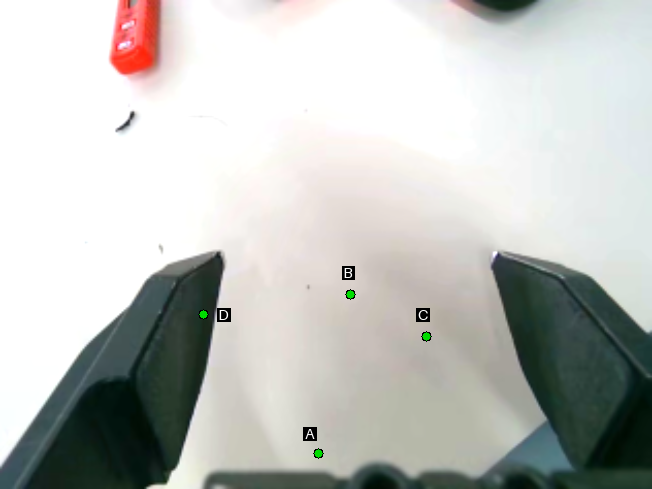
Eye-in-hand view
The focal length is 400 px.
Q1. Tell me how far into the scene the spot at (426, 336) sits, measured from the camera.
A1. about 10.4 centimetres

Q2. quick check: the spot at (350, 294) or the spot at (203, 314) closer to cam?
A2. the spot at (203, 314)

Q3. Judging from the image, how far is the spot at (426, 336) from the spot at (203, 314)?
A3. about 5.6 centimetres

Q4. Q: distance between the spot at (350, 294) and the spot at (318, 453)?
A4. about 4.2 centimetres

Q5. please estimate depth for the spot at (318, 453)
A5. about 10.0 centimetres

